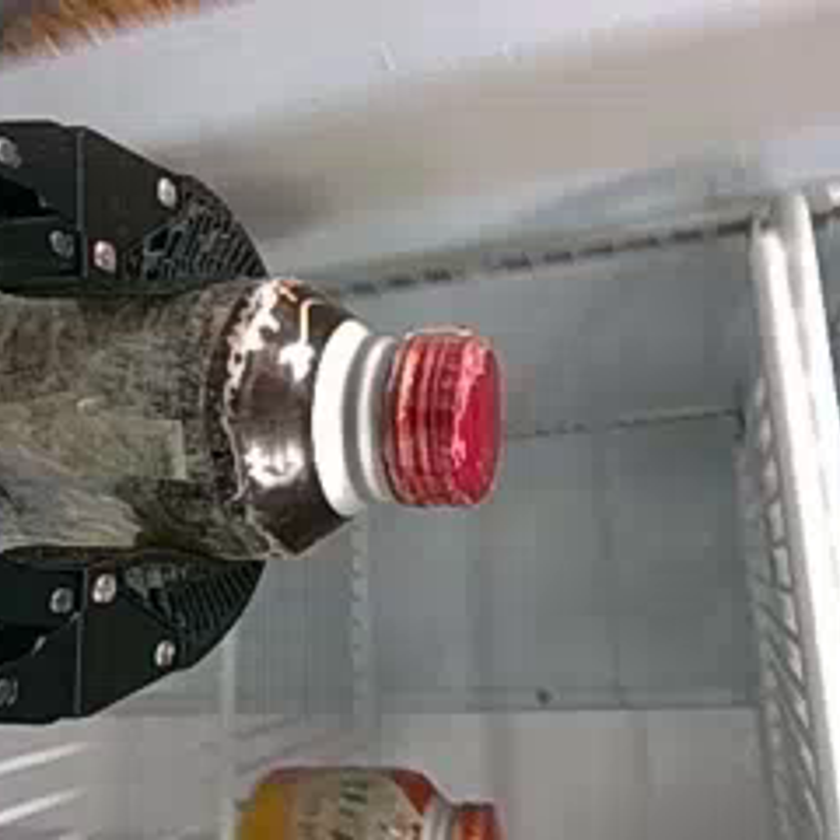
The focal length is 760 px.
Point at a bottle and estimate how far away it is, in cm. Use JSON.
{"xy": [197, 421], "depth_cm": 13.3}
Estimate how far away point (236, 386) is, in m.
0.133
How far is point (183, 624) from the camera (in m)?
0.144
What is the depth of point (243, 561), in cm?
15.7
